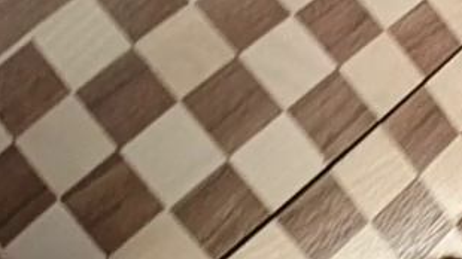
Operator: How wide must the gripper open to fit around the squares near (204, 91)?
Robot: ~0.028 m.
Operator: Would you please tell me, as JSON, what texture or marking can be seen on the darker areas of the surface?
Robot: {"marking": "streaky wood grain"}
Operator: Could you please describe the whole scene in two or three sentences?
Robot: The photo is a tilted close-up of a flat checkered surface, with alternating dark brown and pale cream squares. A thin dark line cuts diagonally across the right side, like a seam or fold. A small dark object just peeks in at the bottom right corner.
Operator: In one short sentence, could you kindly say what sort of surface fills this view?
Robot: It is a flat surface that looks like a wooden checkerboard.
